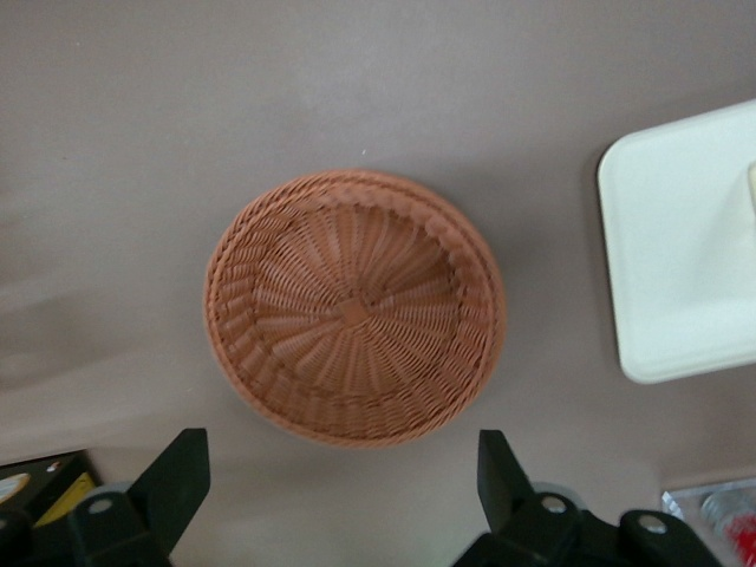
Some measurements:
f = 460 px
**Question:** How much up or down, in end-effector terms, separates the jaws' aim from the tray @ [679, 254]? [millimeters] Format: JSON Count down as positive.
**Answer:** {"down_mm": -37}

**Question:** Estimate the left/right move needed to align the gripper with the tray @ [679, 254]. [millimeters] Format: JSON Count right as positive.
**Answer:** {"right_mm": 318}

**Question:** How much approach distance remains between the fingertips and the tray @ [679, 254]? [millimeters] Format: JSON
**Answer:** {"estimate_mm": 308}

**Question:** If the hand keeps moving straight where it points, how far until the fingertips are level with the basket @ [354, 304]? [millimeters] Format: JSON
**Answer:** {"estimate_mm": 324}

